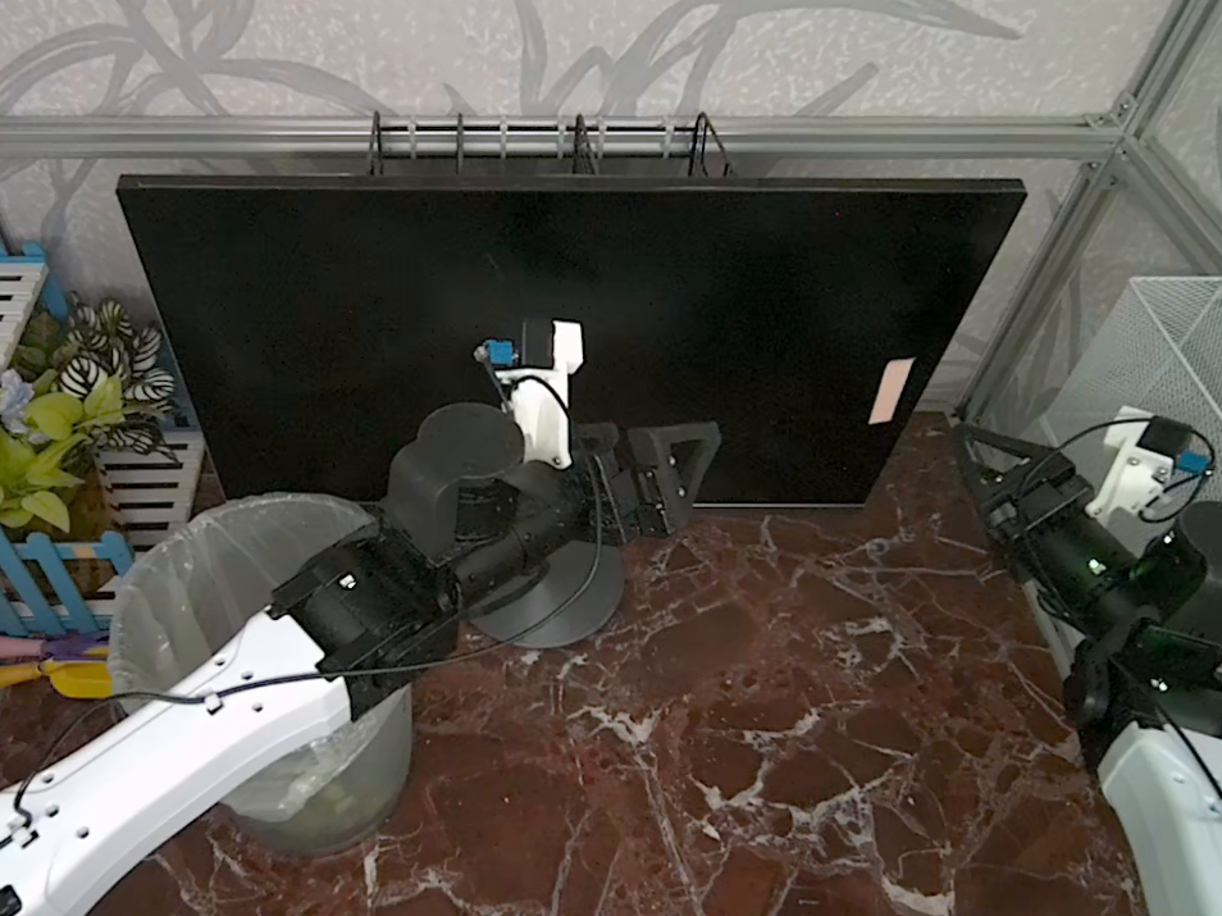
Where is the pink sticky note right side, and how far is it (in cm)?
(884, 409), 79.6 cm
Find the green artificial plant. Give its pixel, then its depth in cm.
(78, 367), 86.9 cm
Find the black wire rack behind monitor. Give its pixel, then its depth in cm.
(393, 140), 95.8 cm
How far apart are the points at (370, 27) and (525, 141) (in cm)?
18.3
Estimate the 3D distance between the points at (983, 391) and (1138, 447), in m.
0.600
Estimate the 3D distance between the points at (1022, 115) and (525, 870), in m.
0.906
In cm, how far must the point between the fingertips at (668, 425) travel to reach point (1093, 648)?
30.7
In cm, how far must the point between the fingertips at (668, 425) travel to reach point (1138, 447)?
33.8
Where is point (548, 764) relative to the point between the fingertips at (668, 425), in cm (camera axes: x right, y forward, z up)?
-6.2, 28.2, -31.3
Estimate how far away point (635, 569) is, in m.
1.078
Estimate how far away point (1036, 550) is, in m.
0.668
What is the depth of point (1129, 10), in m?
0.888
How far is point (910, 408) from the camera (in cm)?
79.6
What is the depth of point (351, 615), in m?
0.502
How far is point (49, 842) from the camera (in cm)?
42.0
